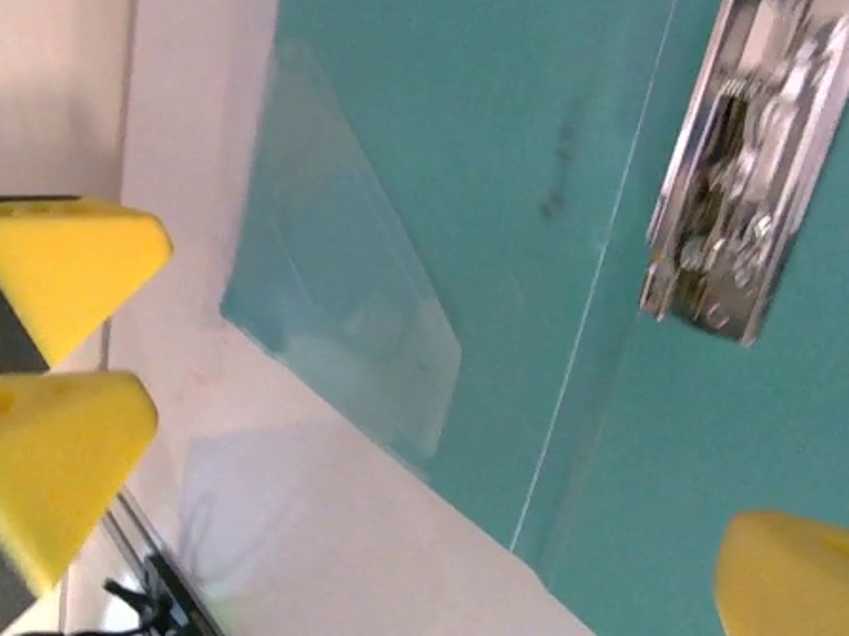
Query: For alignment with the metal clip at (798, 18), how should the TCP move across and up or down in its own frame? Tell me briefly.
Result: Shift 11.5 centimetres right and 4.6 centimetres up.
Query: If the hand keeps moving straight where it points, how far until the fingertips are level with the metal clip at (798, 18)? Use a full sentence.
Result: The metal clip at (798, 18) lies ahead of the gripper tips, along the gripper axis, by 13.0 centimetres.
